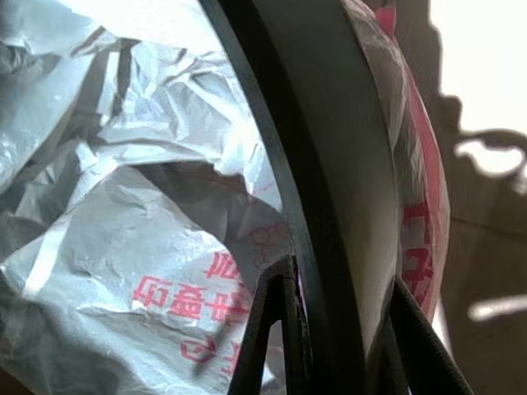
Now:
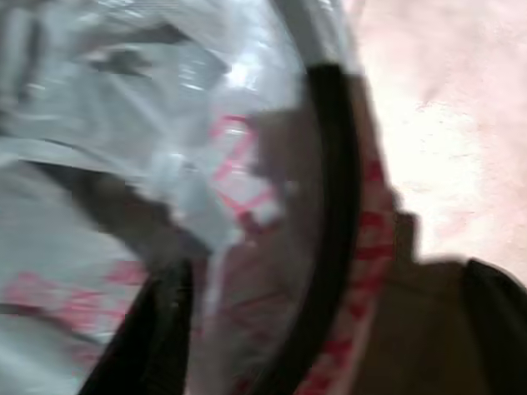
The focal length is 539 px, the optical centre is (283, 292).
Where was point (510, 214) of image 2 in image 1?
out of view
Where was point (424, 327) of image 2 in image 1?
[471, 254]
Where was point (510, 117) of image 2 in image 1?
out of view
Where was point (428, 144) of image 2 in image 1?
[471, 84]
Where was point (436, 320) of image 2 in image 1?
[482, 247]
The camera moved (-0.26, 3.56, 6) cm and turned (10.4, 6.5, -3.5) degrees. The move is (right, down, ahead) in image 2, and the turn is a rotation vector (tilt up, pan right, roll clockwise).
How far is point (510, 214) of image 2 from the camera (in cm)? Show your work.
Same point in image 1: out of view, so can't triangulate
Estimated depth ≈ 42.6 cm
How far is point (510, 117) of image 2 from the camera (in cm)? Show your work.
Same point in image 1: out of view, so can't triangulate
Estimated depth ≈ 40.9 cm
